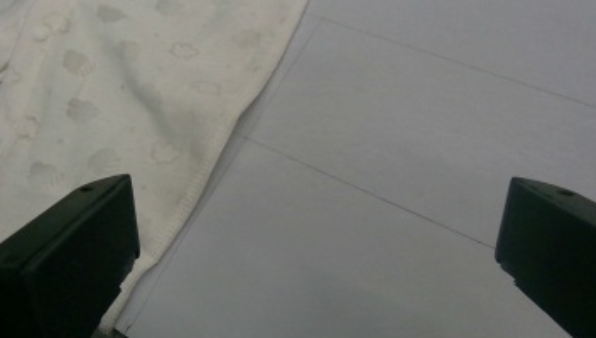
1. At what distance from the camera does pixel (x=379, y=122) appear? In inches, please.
I'd say 7.6 inches.
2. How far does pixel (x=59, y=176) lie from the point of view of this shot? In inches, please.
7.3 inches, roughly.
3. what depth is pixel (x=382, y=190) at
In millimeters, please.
It's 179 millimeters away.
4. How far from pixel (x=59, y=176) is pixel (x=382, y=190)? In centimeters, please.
Just about 16.4 centimeters.
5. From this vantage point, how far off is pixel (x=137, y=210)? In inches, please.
Close to 6.9 inches.
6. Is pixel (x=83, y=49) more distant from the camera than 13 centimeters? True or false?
True
